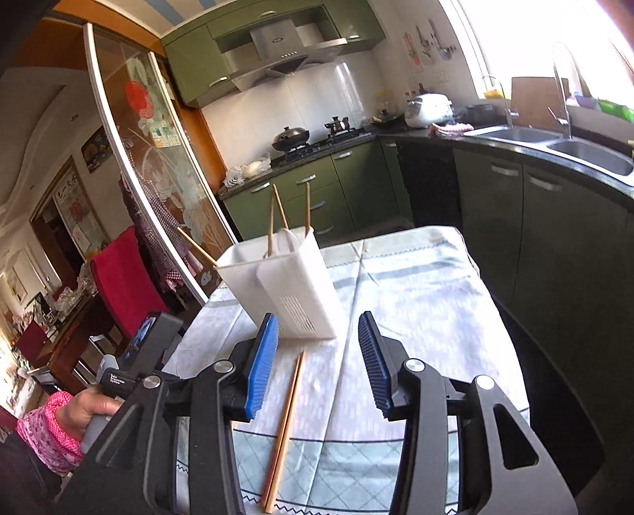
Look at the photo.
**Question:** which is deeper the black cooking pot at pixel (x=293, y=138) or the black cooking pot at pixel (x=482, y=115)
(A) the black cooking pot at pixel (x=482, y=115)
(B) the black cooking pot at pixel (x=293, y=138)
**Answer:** B

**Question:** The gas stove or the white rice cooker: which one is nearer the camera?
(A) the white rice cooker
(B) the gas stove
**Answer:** A

